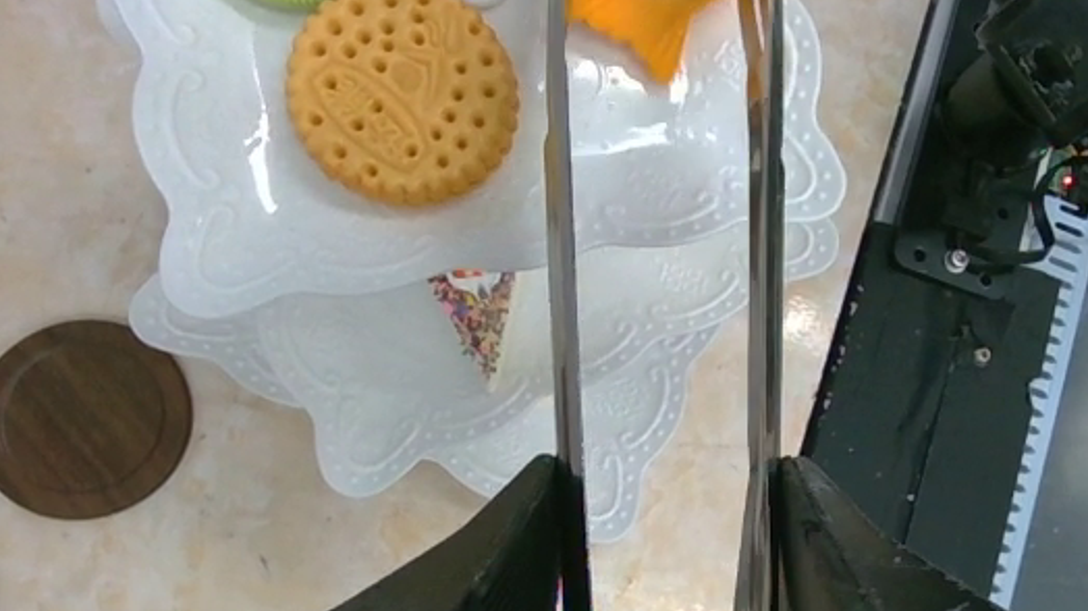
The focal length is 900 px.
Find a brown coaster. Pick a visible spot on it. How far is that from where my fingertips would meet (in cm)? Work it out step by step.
Where the fingertips would meet: pixel (670, 481), depth ≈ 14.9 cm
Brown coaster: pixel (84, 400), depth ≈ 40.3 cm
Forward = object depth − fingertip depth = 40.3 − 14.9 = 25.4 cm
Right of the fingertips ≈ -26.6 cm
Down from the fingertips ≈ -0.3 cm
Straight-line distance = √(forward² + right² + down²) = √(25.4² + (-26.6)² + (-0.3)²) = 36.8 cm
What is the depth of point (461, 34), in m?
0.19
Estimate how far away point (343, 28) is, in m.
0.19
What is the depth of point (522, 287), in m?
0.29
